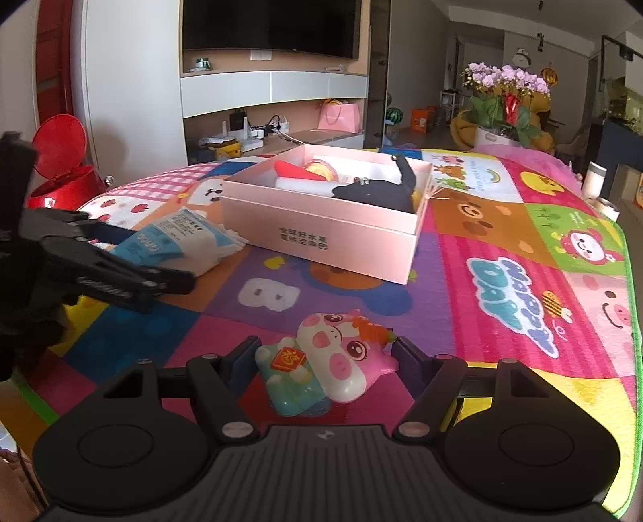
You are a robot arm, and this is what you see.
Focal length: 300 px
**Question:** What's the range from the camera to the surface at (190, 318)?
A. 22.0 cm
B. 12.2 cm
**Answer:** A.

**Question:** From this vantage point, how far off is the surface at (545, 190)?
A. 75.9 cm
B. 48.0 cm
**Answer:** B.

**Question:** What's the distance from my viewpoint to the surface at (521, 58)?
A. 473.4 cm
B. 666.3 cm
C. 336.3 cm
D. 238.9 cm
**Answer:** C.

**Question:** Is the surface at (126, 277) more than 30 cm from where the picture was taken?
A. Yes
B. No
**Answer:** B.

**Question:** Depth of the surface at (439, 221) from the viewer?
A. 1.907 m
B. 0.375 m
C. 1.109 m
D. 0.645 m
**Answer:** B.

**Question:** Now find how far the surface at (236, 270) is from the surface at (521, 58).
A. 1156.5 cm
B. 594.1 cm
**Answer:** B.

